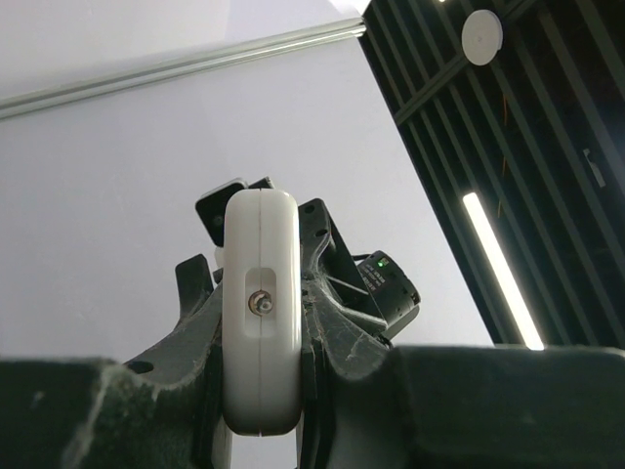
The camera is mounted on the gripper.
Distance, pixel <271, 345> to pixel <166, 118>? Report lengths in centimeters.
87.9 cm
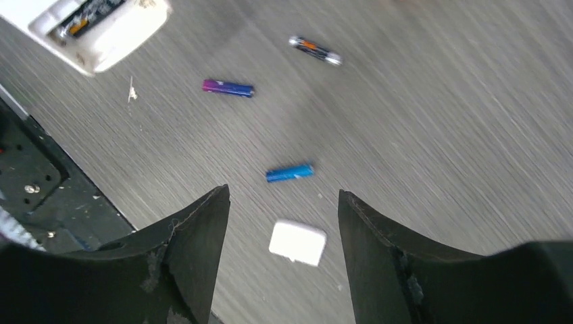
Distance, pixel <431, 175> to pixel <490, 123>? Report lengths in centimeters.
6.1 cm
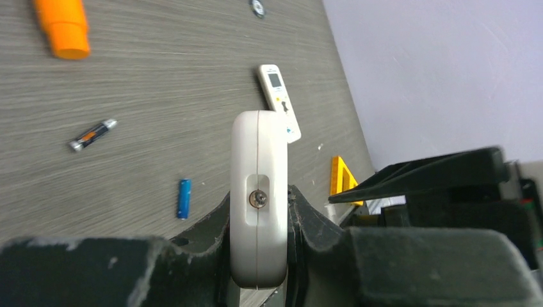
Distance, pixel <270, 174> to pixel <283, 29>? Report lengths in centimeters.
54.6 cm
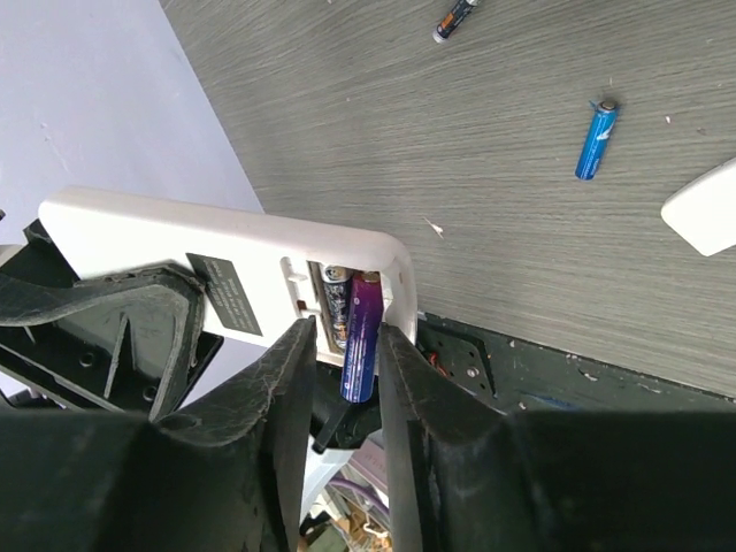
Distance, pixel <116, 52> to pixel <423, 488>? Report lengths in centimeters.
68.5 cm
